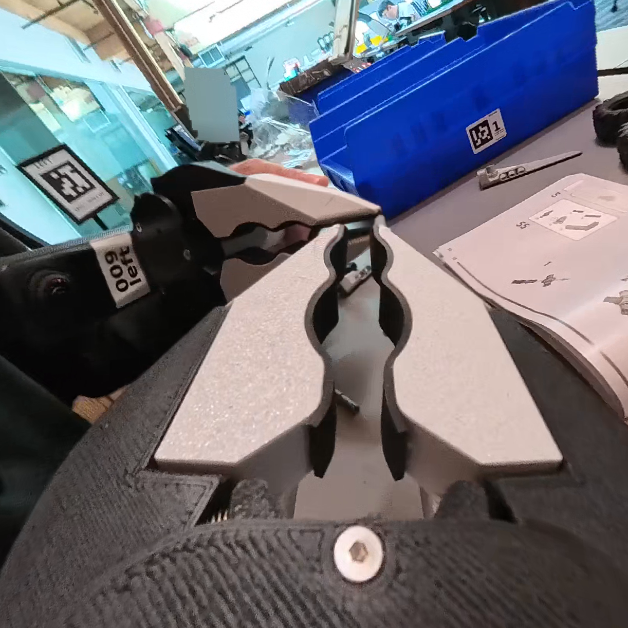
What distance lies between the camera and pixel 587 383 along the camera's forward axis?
0.172 metres

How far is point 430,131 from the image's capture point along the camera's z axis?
0.369 meters

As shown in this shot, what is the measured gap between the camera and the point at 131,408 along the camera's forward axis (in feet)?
0.256

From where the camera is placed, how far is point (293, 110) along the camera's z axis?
82.2 cm

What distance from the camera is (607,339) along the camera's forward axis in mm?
150

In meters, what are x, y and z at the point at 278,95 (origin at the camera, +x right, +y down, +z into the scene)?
(-0.065, -0.449, 0.799)

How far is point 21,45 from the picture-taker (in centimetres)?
451.4

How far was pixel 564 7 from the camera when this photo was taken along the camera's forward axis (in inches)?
12.99

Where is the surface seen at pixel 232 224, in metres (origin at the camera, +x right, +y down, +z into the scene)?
(-0.037, -0.046, 0.204)

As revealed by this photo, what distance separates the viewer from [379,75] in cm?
75.9

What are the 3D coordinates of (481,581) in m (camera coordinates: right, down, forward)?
(0.020, 0.030, 0.050)

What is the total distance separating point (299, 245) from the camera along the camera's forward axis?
210 millimetres
